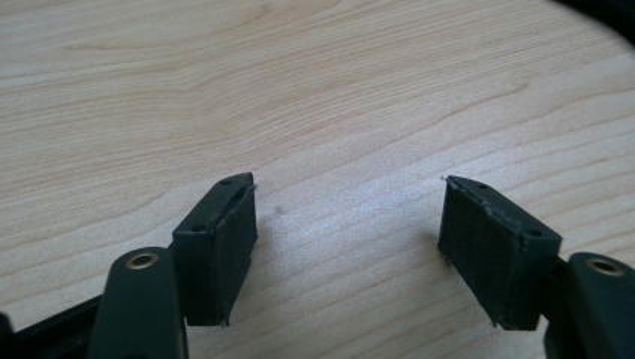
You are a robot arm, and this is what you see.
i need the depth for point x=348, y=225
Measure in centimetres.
Somewhere near 11 centimetres.

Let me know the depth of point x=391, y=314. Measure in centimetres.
It's roughly 10 centimetres from the lens.

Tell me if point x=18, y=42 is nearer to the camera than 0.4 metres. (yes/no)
yes

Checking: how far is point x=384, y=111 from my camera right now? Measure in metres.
It's about 0.13 metres away.

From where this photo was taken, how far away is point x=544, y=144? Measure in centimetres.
It's about 13 centimetres away.

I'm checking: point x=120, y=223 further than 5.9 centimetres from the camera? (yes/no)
yes

